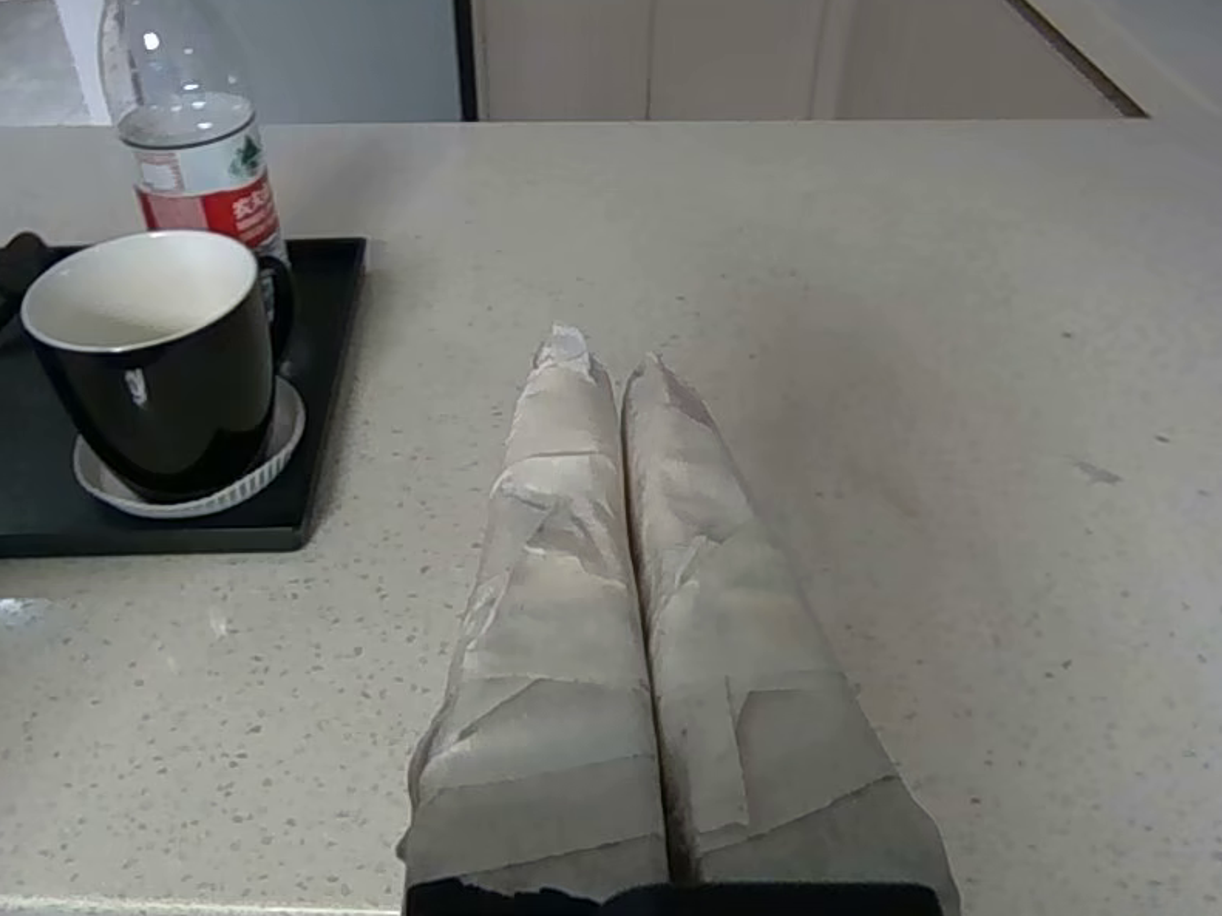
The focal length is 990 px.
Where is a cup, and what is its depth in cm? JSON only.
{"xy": [104, 317], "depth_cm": 41.9}
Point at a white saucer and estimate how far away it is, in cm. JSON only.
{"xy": [98, 479], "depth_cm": 43.4}
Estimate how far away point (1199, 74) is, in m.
0.780
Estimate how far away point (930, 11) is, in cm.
141.5
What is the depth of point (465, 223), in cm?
59.9
